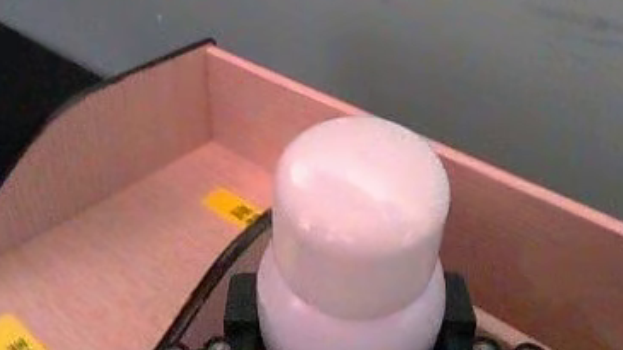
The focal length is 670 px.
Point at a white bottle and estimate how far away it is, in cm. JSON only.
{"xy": [350, 279], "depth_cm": 12.5}
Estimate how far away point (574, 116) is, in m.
0.312
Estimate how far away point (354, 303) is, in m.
0.129
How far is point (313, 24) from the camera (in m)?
0.400
